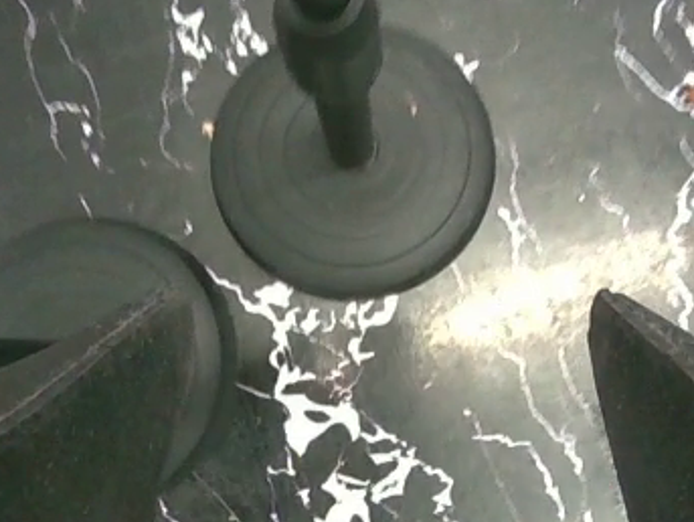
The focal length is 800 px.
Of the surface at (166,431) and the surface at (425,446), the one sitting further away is the surface at (425,446).
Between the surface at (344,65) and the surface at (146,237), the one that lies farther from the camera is the surface at (146,237).
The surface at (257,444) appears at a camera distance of 302 millimetres.
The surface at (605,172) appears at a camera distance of 307 millimetres.
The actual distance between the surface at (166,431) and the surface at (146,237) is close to 179 millimetres.
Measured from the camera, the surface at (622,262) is 303 millimetres away.
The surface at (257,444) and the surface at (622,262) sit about 155 millimetres from each other.
